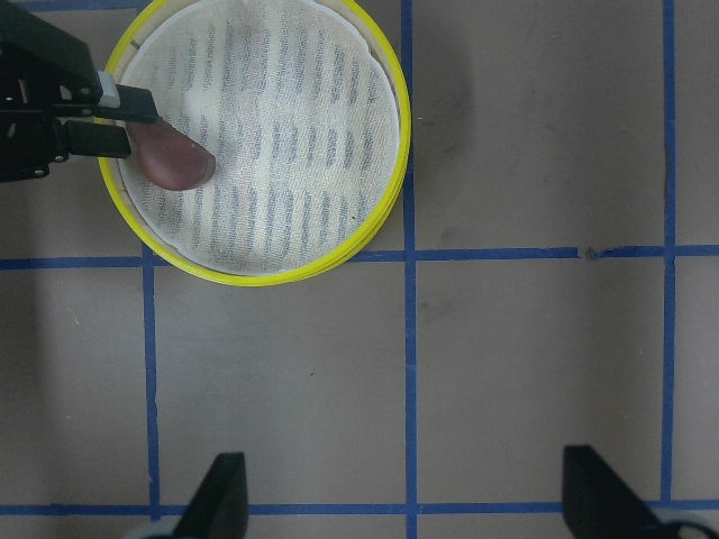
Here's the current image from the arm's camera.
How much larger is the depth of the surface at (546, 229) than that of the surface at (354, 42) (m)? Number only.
0.100
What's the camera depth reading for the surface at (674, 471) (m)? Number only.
0.485
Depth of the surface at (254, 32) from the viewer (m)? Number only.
0.390
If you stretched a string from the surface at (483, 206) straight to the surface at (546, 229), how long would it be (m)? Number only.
0.062
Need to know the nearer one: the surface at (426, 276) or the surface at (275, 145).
surface at (275, 145)
